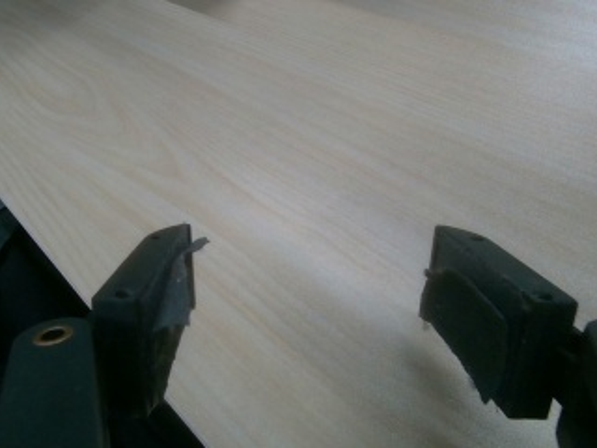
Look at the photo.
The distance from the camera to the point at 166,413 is 13 cm.
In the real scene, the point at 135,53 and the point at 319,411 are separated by 21 cm, point to point.
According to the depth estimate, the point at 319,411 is 12 cm from the camera.
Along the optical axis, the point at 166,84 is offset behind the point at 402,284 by 7 cm.
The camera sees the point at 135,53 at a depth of 23 cm.
